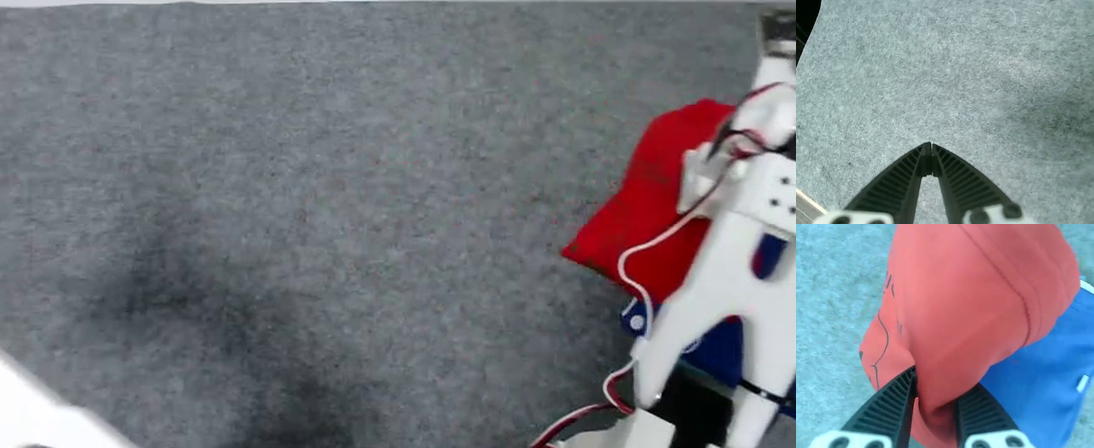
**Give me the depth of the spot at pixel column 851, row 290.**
That's 25.4 cm.

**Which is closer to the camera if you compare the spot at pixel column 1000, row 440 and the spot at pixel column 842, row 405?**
The spot at pixel column 1000, row 440, I think.

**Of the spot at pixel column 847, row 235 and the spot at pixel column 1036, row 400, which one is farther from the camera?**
The spot at pixel column 847, row 235, I'd say.

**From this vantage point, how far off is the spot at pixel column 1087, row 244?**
Looks like 26.9 cm.

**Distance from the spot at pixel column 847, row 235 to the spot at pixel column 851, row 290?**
It comes to 6.3 cm.

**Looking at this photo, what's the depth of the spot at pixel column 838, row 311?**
Close to 25.6 cm.

